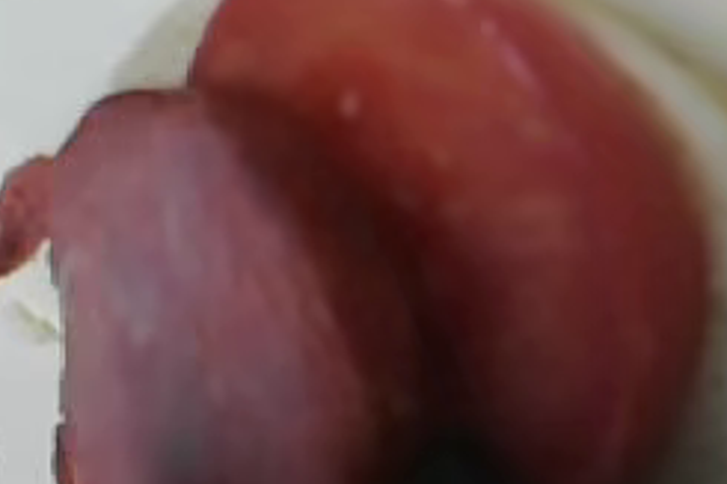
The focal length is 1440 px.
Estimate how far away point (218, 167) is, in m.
0.120
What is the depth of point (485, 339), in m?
0.124
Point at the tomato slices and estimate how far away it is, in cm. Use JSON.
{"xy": [538, 224], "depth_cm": 11.9}
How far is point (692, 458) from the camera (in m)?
0.125
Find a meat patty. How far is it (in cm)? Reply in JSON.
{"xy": [215, 402], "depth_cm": 11.9}
